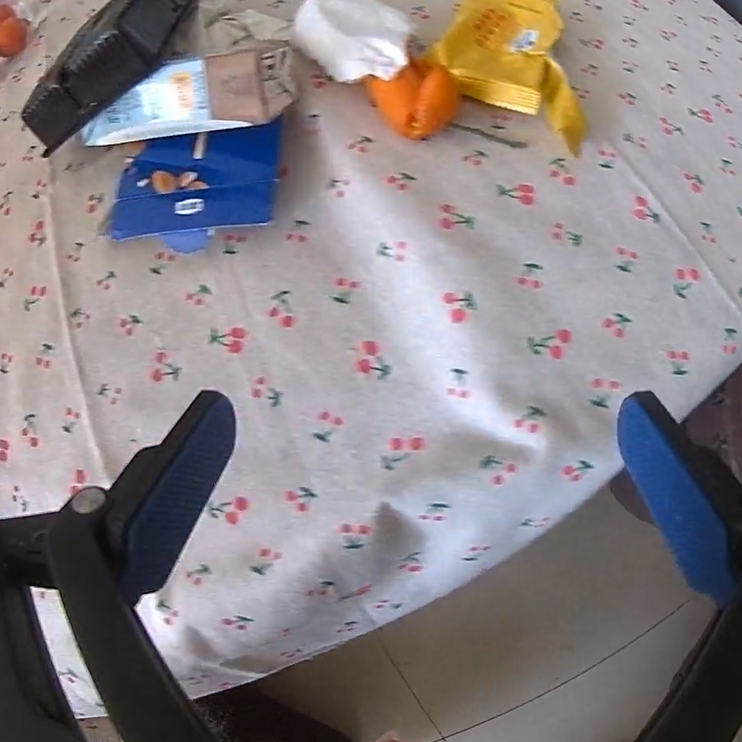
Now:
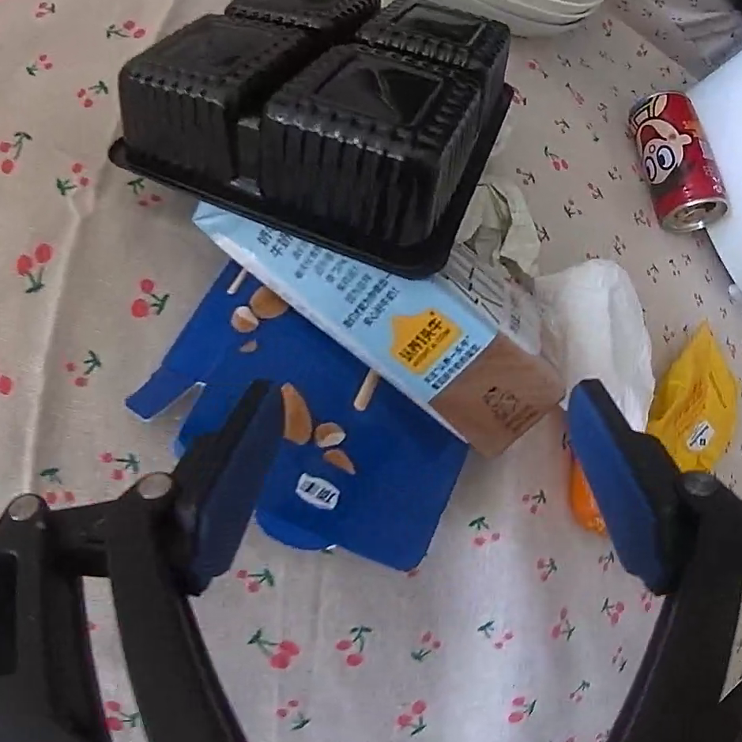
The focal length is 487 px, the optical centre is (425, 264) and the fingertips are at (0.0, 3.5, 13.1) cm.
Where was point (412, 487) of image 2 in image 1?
[250, 178]
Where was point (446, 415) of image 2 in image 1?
[226, 117]
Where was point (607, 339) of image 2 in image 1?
[325, 26]
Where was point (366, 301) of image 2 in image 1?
[152, 99]
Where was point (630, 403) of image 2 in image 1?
[383, 45]
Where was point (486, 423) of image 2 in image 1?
[240, 102]
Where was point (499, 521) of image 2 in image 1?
[340, 171]
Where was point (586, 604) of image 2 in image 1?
[469, 194]
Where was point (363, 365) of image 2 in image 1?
[193, 139]
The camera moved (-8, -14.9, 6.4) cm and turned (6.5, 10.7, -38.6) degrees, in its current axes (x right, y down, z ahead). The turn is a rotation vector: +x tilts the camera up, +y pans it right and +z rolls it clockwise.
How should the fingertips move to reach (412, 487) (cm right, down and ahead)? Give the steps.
Match in image 1: (250, 178)
Lens distortion: too large to triangulate
Depth by eye ≈ 14.5 cm
Right of the camera ≈ -0.4 cm
Down from the camera ≈ 7.2 cm
From the fingertips = (right, down, depth) − fingertips = (-0.4, 7.2, 14.5) − (0.0, 3.5, 13.1) = (-0.4, 3.7, 1.4) cm
Between the fingers? no
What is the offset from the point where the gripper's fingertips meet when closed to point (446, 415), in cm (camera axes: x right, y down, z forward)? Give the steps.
Match in image 1: (226, 117)
Lens distortion: too large to triangulate
Depth by eye ≈ 13.8 cm
Right of the camera = (x − centre x) × depth ÷ focal length = (446 − 425) × 13.8 ÷ 487 = 0.6 cm
Down from the camera = (y − centre y) × depth ÷ focal length = (415 − 264) × 13.8 ÷ 487 = 4.3 cm
From the fingertips = (right, down, depth) − fingertips = (0.6, 4.3, 13.8) − (0.0, 3.5, 13.1) = (0.6, 0.8, 0.7) cm
Between the fingers? maybe
